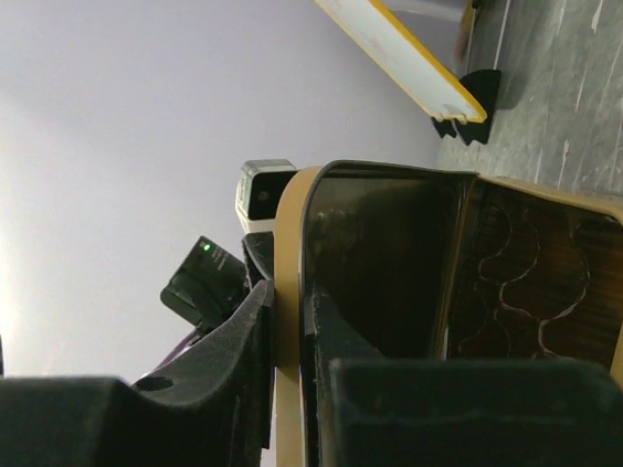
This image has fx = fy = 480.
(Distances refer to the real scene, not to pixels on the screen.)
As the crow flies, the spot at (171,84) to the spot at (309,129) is 25.1 cm.
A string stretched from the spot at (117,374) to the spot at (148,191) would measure 38.4 cm.
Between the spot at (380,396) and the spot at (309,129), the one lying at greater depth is the spot at (309,129).
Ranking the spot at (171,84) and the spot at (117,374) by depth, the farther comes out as the spot at (117,374).
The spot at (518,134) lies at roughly 37.9 cm from the camera.
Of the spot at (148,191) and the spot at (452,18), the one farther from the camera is the spot at (148,191).
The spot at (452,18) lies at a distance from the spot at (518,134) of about 40.3 cm.
